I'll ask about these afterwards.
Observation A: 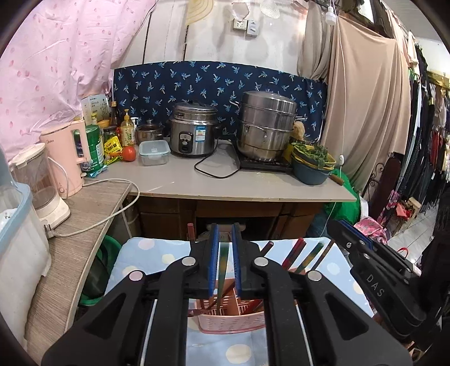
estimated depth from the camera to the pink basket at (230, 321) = 20 centimetres
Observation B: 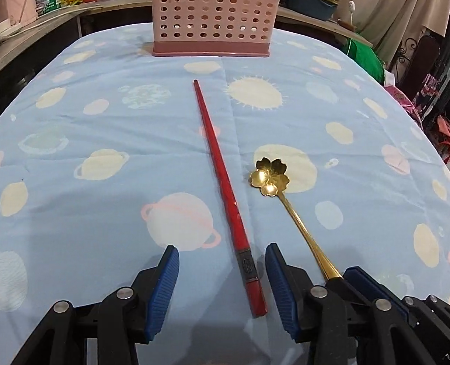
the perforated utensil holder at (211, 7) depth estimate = 24 centimetres
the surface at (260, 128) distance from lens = 20 centimetres
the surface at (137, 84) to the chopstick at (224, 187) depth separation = 8 centimetres
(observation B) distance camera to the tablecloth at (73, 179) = 15 centimetres
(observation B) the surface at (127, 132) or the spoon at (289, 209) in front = the spoon at (289, 209)
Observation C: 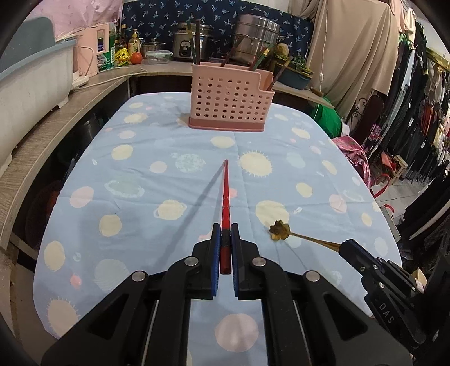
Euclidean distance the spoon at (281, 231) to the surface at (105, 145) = 36 centimetres
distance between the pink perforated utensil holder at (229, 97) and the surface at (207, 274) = 34 centimetres
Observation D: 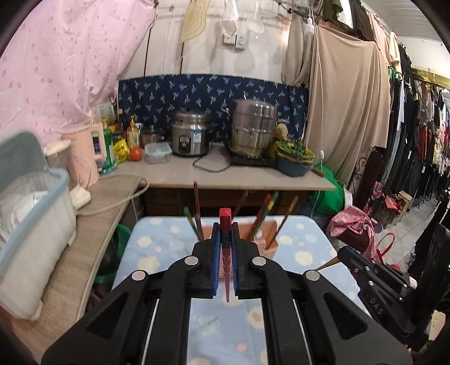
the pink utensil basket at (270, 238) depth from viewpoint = 40 centimetres
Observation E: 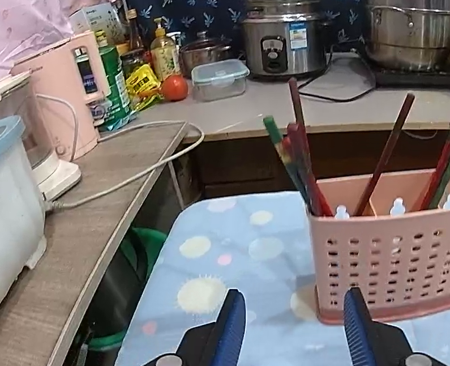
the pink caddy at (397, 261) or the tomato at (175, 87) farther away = the tomato
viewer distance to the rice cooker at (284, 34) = 87 centimetres
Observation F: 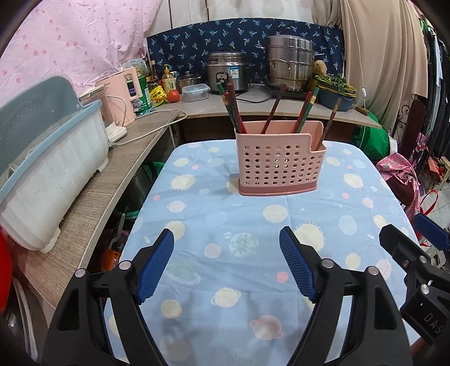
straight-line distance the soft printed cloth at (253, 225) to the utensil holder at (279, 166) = 12 centimetres
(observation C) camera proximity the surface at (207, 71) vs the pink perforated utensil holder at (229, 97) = the surface at (207, 71)
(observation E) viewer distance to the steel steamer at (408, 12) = 69 centimetres
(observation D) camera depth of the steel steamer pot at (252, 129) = 88 centimetres
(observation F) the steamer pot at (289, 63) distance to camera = 68 centimetres
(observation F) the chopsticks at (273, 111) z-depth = 31 centimetres
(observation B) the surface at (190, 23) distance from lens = 26 centimetres
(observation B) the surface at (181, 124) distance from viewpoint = 19 centimetres
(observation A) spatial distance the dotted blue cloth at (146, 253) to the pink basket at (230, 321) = 30 centimetres
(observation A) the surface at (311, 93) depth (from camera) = 94 centimetres
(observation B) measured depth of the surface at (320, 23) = 64 centimetres
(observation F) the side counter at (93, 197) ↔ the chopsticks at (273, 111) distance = 43 centimetres
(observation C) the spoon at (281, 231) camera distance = 22 centimetres
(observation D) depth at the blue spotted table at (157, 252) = 44 centimetres
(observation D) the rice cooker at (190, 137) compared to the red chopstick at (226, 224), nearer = the red chopstick
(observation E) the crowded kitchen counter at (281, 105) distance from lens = 81 centimetres
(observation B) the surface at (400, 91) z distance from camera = 84 centimetres
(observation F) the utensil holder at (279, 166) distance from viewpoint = 32 centimetres
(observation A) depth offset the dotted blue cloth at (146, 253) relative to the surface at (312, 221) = -65 centimetres
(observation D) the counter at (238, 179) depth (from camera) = 83 centimetres
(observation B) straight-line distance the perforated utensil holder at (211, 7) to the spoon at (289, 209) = 28 centimetres
